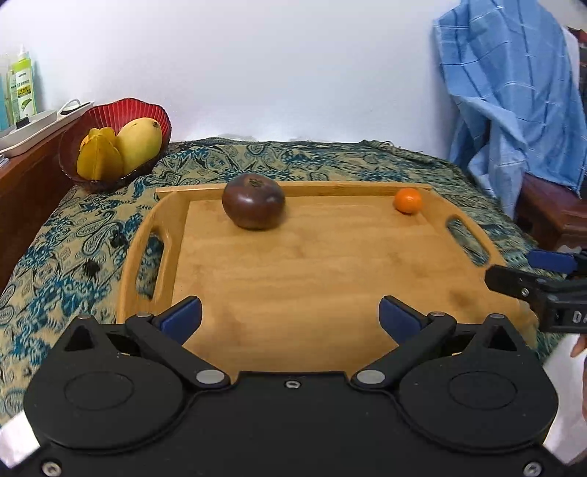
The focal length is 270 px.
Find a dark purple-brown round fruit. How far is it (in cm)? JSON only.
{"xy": [253, 202], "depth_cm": 26.7}
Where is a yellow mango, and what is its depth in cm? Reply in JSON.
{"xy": [139, 141], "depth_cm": 35.9}
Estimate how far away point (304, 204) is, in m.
0.334
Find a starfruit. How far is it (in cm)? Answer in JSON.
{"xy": [99, 158], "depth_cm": 31.5}
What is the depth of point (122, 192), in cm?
36.0
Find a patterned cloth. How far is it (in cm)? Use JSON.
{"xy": [66, 235], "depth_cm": 27.8}
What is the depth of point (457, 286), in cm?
24.5
